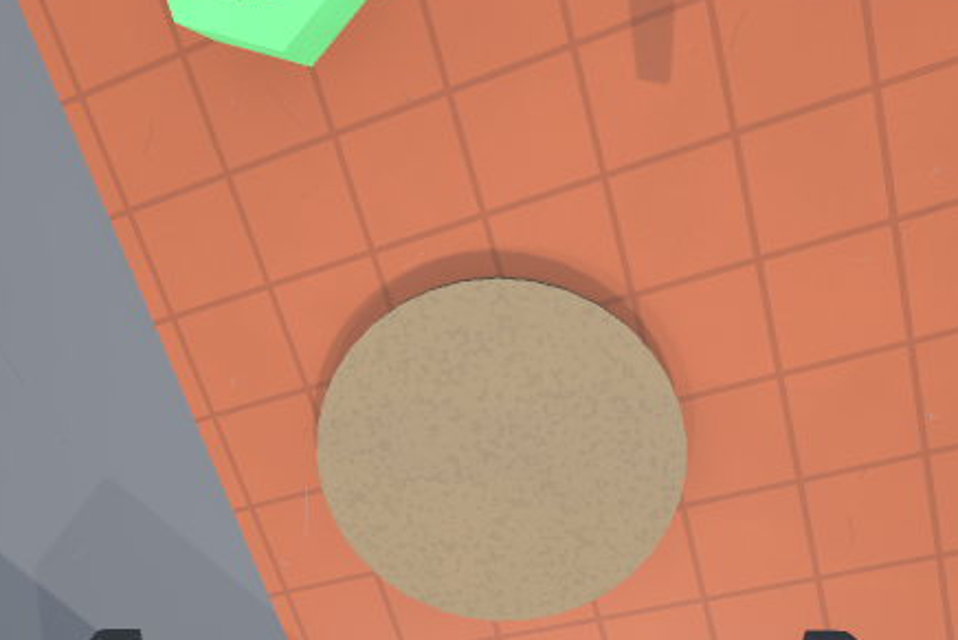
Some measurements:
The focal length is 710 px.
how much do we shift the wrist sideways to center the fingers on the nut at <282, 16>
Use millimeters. About 34 mm to the left, I think.
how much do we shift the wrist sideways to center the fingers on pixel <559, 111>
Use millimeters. About 22 mm to the right, I think.
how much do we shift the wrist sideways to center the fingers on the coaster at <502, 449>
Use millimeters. About 12 mm to the right, I think.
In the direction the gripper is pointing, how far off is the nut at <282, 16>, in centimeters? Looks like 6.5 cm.
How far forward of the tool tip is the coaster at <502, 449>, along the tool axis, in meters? That'd be 0.064 m.
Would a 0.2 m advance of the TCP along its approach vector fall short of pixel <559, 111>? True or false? False.
